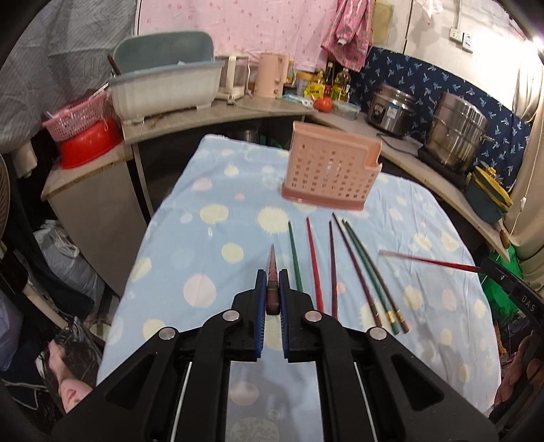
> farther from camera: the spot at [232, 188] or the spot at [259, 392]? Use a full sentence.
Between the spot at [232, 188] and the spot at [259, 392], the greater distance from the camera belongs to the spot at [232, 188].
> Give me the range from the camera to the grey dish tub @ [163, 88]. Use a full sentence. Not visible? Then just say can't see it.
The camera is separated from the grey dish tub @ [163, 88] by 19.7 inches.
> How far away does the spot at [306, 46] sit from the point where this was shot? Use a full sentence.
Seen from the camera, the spot at [306, 46] lies at a depth of 38.9 inches.
